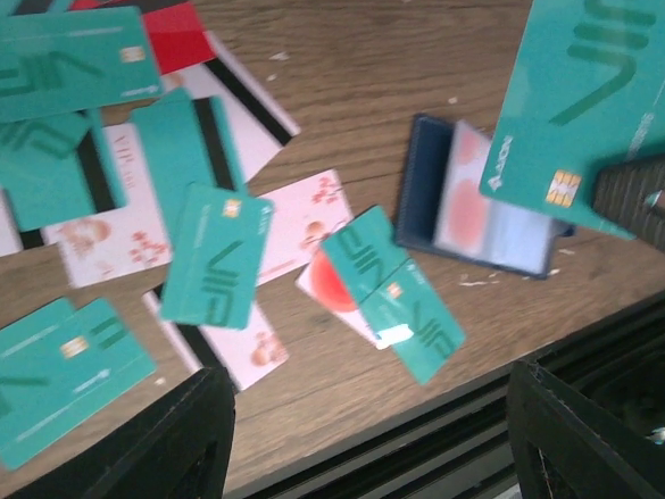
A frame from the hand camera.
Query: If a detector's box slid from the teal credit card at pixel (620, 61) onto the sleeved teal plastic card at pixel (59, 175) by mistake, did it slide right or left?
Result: left
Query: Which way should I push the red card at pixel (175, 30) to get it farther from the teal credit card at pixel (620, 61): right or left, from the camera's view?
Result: left
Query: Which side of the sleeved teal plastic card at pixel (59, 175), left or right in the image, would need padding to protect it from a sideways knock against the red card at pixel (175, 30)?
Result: right
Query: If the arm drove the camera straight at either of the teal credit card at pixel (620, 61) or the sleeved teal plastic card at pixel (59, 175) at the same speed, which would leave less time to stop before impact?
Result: the teal credit card
